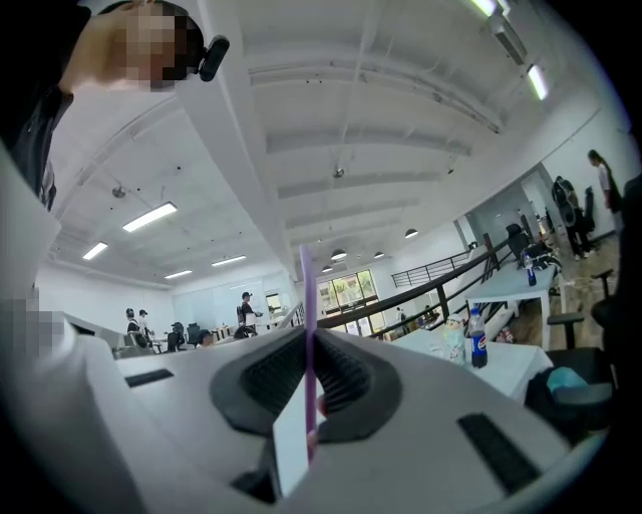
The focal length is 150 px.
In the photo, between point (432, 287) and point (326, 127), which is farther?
point (326, 127)

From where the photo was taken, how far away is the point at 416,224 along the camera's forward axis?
5461mm

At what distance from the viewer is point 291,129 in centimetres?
186.9

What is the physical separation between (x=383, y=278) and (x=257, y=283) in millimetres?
5813

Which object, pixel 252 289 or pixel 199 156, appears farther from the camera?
pixel 252 289

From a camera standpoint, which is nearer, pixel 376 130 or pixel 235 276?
pixel 376 130

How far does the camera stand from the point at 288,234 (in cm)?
512.2

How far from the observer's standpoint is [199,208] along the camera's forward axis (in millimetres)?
2810

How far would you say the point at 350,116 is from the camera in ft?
5.989

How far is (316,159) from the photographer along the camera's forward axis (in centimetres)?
260.4

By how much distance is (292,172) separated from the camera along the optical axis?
278.3cm

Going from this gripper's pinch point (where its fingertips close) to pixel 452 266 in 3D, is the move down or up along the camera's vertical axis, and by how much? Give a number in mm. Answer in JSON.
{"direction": "down", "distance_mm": 359}

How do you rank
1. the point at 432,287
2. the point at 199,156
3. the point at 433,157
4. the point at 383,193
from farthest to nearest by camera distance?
the point at 383,193, the point at 433,157, the point at 199,156, the point at 432,287

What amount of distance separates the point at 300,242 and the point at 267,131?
427.3cm

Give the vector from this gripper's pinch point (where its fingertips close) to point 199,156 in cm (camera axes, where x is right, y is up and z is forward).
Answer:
(-178.9, 158.9, 164.1)

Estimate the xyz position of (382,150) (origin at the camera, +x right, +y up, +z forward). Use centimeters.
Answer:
(140.9, 219.9, 263.9)

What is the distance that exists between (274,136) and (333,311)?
6980 millimetres

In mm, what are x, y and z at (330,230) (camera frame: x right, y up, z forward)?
(568, 931, 5583)

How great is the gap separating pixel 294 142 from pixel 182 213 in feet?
9.454

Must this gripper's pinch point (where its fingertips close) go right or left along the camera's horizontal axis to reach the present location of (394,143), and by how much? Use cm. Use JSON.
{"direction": "right", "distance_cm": 151.2}

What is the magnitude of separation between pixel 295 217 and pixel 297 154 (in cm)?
212.6

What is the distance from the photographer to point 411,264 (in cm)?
617.8

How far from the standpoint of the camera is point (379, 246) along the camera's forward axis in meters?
7.547

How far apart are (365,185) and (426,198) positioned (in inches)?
125.88

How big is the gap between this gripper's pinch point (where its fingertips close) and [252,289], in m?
5.575

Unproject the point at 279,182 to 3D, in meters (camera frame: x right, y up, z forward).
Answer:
(-0.757, 1.543, 2.972)

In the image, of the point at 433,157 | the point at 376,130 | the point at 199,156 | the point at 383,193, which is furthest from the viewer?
the point at 383,193
